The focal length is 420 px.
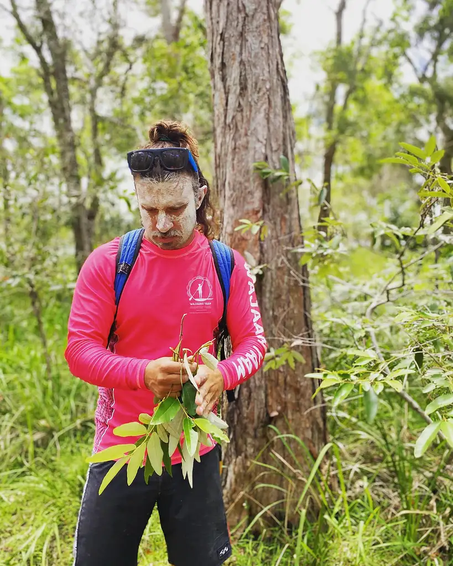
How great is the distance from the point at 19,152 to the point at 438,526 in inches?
175

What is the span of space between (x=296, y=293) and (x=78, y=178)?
13.6ft

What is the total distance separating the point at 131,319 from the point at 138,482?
1.91 ft

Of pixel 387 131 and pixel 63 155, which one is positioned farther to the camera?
pixel 387 131

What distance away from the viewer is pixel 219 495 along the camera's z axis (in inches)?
65.4

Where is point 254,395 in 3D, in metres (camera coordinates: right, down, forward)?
(0.15, 0.61, 2.29)

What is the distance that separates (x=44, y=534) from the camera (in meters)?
2.35

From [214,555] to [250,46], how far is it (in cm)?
239

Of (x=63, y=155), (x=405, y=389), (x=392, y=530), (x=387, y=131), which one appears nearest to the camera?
(x=392, y=530)

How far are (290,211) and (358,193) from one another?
2489 centimetres

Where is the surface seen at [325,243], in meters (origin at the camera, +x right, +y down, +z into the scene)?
(0.50, -0.20, 2.15)

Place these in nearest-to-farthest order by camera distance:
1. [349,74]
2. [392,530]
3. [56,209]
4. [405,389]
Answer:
[392,530]
[405,389]
[56,209]
[349,74]

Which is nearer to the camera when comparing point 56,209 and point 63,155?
point 56,209

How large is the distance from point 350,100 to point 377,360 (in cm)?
1225

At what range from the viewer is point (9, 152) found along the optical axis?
4.38 meters

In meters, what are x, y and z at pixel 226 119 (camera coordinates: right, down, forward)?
(0.00, -0.90, 2.33)

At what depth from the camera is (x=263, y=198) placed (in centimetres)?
228

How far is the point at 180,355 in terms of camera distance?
4.95ft

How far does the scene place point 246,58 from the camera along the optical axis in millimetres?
2262

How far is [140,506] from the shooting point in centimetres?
152

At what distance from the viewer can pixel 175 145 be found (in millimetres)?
1581

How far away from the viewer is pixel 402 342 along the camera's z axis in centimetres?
286

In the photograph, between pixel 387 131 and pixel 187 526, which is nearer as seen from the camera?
pixel 187 526
